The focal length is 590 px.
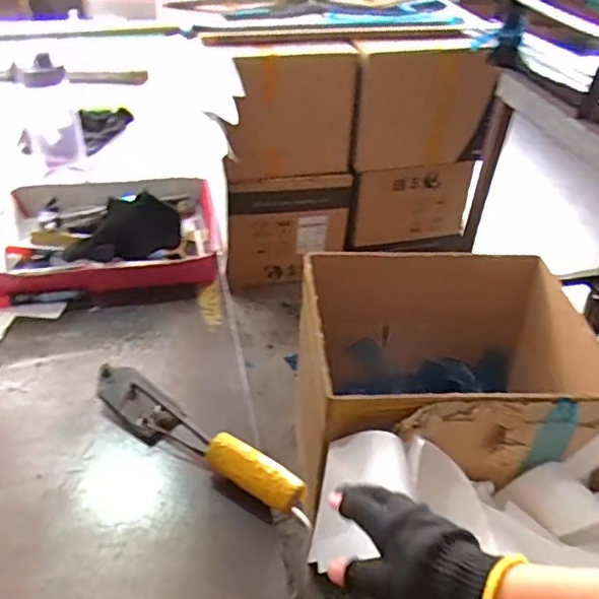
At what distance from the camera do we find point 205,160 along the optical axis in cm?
135.8

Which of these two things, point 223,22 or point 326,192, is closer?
point 326,192

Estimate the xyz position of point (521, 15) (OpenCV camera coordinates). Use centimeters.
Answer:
(49.6, -63.4, 131.0)

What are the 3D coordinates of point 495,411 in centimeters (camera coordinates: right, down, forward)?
(32.3, 18.4, 96.4)

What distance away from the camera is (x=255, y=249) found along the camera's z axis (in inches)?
76.61

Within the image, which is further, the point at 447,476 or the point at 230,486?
the point at 447,476

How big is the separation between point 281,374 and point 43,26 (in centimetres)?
177.2

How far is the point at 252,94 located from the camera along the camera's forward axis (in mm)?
1695

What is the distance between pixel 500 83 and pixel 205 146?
68.1cm

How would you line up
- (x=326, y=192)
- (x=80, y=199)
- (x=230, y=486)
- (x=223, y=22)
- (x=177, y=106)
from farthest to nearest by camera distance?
(x=223, y=22) > (x=326, y=192) > (x=177, y=106) > (x=80, y=199) > (x=230, y=486)

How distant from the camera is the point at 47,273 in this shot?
30.79 inches

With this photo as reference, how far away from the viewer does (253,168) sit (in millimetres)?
1829

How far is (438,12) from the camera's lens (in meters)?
2.068

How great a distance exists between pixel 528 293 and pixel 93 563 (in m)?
1.106

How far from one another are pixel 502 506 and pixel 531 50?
3.410 feet

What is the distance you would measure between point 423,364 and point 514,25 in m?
0.820

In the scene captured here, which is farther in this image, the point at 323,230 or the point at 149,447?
the point at 323,230

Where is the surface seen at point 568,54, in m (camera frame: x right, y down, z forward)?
(0.628, -0.574, 1.372)

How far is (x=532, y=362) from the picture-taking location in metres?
1.432

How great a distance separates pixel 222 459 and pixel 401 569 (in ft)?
0.678

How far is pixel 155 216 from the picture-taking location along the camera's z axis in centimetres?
85.0

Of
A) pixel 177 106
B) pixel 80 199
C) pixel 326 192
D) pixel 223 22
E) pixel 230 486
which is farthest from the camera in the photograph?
pixel 223 22

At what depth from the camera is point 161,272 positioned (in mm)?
795
